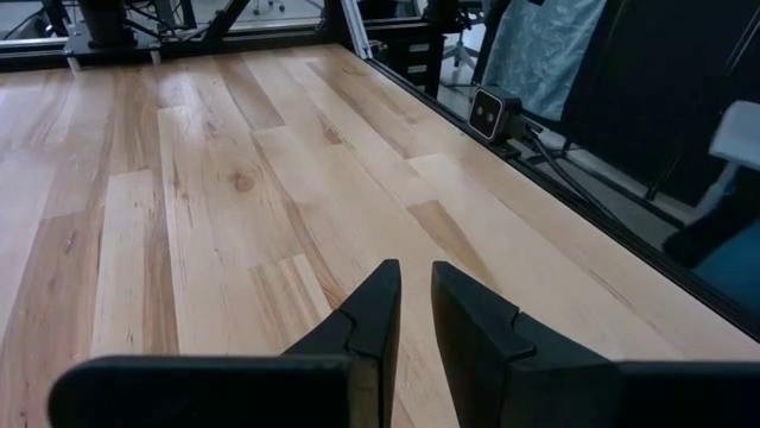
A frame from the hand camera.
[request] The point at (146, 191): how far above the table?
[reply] 0 mm
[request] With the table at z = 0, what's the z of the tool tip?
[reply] 116 mm
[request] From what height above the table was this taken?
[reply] 198 mm
